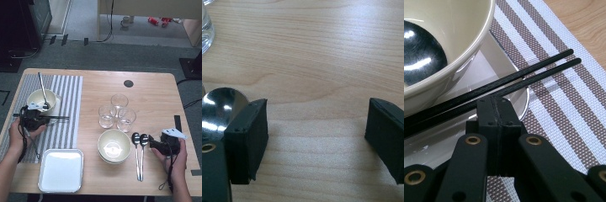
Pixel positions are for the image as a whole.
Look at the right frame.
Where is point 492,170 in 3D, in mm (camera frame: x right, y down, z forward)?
(-5, 30, 79)

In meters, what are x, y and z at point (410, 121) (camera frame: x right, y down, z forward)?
(-0.052, 0.011, 0.093)

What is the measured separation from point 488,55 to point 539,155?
10.5cm

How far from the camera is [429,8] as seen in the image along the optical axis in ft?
0.40

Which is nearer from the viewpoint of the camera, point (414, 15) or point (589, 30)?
point (414, 15)

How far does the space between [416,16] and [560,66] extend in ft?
0.37

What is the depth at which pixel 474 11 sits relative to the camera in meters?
0.10

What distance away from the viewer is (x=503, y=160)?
0.08 meters

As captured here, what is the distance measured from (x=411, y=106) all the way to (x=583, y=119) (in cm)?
12.7

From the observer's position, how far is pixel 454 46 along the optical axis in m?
0.12

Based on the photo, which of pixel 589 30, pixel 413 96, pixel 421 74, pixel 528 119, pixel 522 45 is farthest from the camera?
pixel 589 30

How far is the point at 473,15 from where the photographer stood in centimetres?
10.1

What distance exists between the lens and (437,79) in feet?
0.20

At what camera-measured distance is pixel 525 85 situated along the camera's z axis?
0.406ft

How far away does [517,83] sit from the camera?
116 millimetres

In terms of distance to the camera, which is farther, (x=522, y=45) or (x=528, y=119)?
(x=522, y=45)

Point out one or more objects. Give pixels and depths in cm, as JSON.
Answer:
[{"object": "striped placemat", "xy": [582, 117], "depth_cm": 15.1}, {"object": "white dish", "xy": [485, 59], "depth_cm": 14.8}, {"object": "metal spoon", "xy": [412, 52], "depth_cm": 10.5}]
